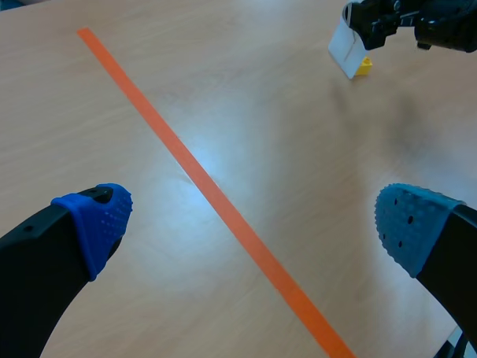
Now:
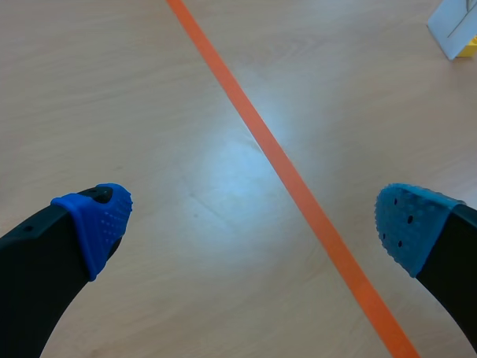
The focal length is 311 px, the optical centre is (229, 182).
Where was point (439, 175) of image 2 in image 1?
[349, 182]
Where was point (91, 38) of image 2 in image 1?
[16, 92]
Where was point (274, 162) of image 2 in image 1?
[205, 191]
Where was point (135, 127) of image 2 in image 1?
[70, 176]
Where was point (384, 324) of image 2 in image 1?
[314, 322]
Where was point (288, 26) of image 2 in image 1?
[207, 62]
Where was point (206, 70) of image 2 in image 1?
[134, 112]
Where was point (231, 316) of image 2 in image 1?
[178, 341]
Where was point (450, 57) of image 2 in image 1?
[350, 77]
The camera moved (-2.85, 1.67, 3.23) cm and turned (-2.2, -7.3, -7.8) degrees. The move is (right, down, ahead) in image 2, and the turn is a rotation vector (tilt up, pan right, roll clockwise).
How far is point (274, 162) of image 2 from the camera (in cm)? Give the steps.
Same point in image 1: (205, 191)
Lens distortion: small
Without the rotation = (205, 191) rotated by (2.2, 7.3, 7.8) degrees = (244, 178)
Disparity in x = 244 − 274 = -30 px
Pixels from centre = 244 − 229 = 15 px
Depth = (focal length × move right − pixels from centre × move ahead) / disparity = (311 × (-2.85) − 15 × 3.23) / (-30) = (-886.35 − 48.45) / (-30) = -934.8 / (-30) = 31.2 cm
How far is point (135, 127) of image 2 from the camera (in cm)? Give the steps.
Same point in image 1: (70, 176)
Lens distortion: small
Without the rotation = (70, 176) rotated by (2.2, 7.3, 7.8) degrees = (120, 147)
Disparity in y = 147 − 127 = 20 px
Pixels from centre = 147 − 182 = -35 px
Depth = (focal length × move down − pixels from centre × move ahead) / disparity = (311 × 1.67 − (-35) × 3.23) / 20 = (519.37 − (-113.05)) / 20 = 632.42 / 20 = 31.6 cm
